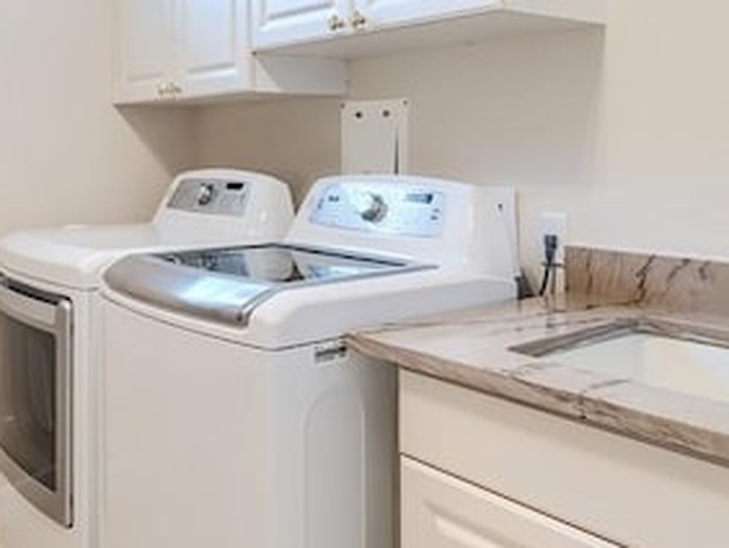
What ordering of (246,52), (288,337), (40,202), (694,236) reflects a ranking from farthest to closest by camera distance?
(40,202) → (246,52) → (694,236) → (288,337)

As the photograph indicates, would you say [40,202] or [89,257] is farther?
[40,202]

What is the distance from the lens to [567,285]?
183cm

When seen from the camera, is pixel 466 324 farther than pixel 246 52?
No

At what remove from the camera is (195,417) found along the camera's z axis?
1.49 m

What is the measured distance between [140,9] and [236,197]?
754 mm

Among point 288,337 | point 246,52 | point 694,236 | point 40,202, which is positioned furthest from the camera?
point 40,202

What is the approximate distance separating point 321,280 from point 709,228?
2.39 ft

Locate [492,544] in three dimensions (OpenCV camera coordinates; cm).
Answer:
(18, 37, 127)

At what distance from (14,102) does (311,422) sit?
1.70 m

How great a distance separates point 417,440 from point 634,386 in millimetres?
382

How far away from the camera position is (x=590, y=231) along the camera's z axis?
5.88 ft

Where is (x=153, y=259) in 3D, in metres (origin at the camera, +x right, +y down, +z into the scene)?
(-0.45, -0.03, 1.73)

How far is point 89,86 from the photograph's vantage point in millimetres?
2669

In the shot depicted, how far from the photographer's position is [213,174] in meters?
2.45

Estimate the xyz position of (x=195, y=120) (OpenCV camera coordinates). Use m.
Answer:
(-0.63, -0.57, 2.97)

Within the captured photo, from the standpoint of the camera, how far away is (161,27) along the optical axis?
2451 mm

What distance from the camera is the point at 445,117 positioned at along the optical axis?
206 centimetres

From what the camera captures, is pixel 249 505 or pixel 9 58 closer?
pixel 249 505

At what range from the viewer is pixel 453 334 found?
140 centimetres

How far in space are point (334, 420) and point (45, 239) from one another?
3.68 ft

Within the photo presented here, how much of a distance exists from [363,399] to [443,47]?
97 cm

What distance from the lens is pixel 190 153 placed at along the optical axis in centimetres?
298
